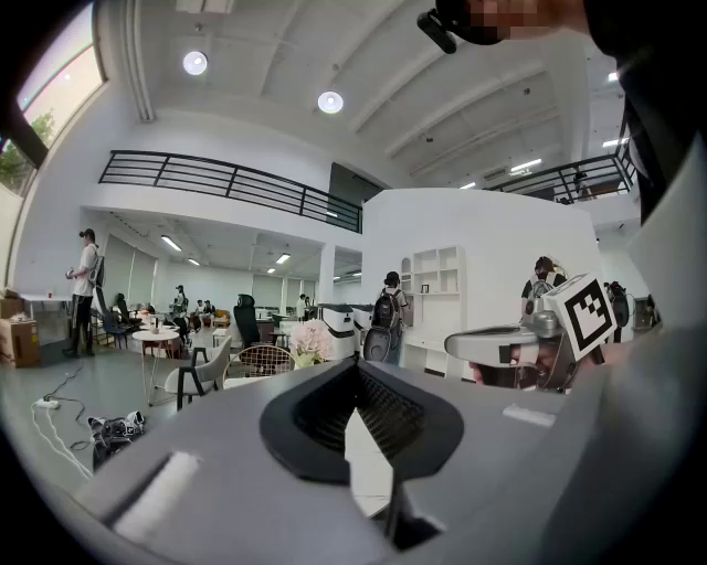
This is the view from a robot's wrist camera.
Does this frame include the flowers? Yes.
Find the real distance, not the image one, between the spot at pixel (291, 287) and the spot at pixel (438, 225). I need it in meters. Approx. 6.39 m.
